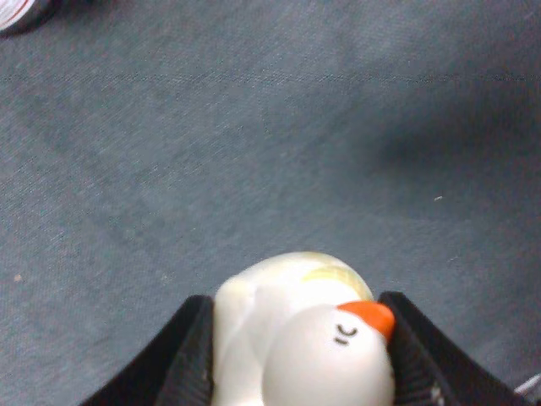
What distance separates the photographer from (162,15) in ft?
0.870

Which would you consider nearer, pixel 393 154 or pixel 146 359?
pixel 146 359

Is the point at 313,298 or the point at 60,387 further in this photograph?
the point at 60,387

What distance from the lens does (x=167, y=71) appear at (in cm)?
27.3

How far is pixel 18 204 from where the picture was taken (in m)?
0.288

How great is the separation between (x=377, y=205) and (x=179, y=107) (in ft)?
0.416

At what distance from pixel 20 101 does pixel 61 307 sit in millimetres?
121

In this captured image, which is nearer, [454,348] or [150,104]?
[454,348]

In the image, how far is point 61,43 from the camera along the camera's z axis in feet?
0.872

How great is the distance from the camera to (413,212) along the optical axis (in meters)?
0.307

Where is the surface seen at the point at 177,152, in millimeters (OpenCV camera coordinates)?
(-55, -30, 286)

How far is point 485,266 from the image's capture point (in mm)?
321

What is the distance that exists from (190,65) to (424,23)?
12.6 centimetres

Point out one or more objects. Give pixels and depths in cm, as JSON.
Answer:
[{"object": "white duck toy", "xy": [288, 330], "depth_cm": 10.3}]

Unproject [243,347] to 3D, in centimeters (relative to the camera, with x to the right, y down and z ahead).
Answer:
(-0.7, 3.0, 10.9)

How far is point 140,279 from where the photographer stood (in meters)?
0.307

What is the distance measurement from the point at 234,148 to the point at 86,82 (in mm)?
85

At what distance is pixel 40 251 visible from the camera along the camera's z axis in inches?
11.71
